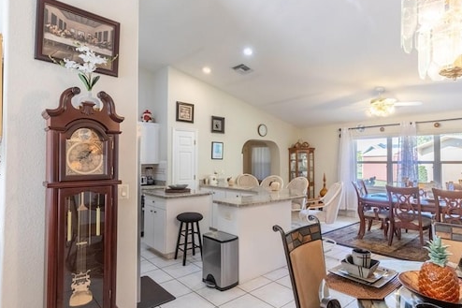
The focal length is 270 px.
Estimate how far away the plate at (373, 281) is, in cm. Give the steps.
Opposite edges: (328, 273), (394, 270)
Physical size ≈ 35.9 cm
Size in pixels = sqrt((394 - 328)^2 + (273 - 270)^2) = 66 px
Depth = focal length * physical size / size in pixels = 270 * 35.9 / 66 = 146.9 cm
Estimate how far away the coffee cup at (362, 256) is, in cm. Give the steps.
Opposite edges: (351, 256), (371, 256)
Physical size ≈ 10.8 cm
Size in pixels = 371 - 351 = 20 px
Depth = focal length * physical size / size in pixels = 270 * 10.8 / 20 = 145.8 cm
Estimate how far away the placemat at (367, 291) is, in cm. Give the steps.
Opposite edges: (325, 280), (398, 286)
Physical size ≈ 37.5 cm
Size in pixels = sqrt((398 - 325)^2 + (286 - 280)^2) = 73 px
Depth = focal length * physical size / size in pixels = 270 * 37.5 / 73 = 138.7 cm
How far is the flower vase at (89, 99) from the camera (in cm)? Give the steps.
Opposite edges: (71, 99), (102, 102)
Physical size ≈ 21.3 cm
Size in pixels = sqrt((102 - 71)^2 + (102 - 99)^2) = 31 px
Depth = focal length * physical size / size in pixels = 270 * 21.3 / 31 = 185.5 cm
